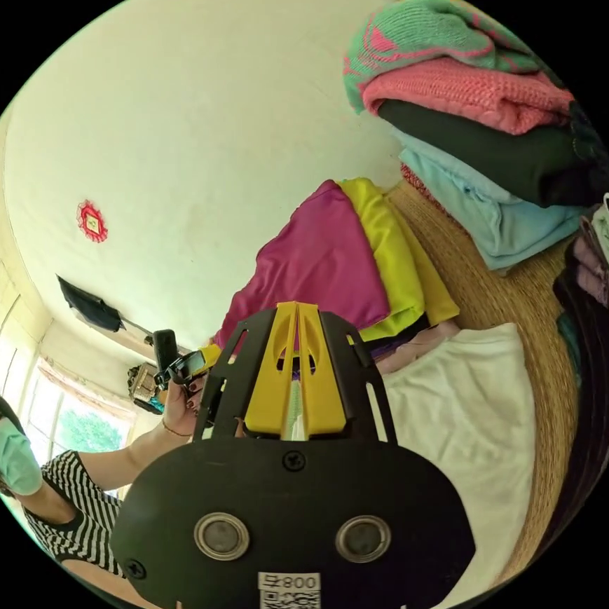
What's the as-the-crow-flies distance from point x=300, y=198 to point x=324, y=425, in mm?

667mm.

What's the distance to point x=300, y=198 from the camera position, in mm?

599mm.

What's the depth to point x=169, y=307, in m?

1.092m.

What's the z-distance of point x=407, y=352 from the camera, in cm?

28.1cm.

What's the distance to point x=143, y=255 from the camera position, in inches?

30.1in.

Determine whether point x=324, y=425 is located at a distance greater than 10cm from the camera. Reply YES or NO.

NO.

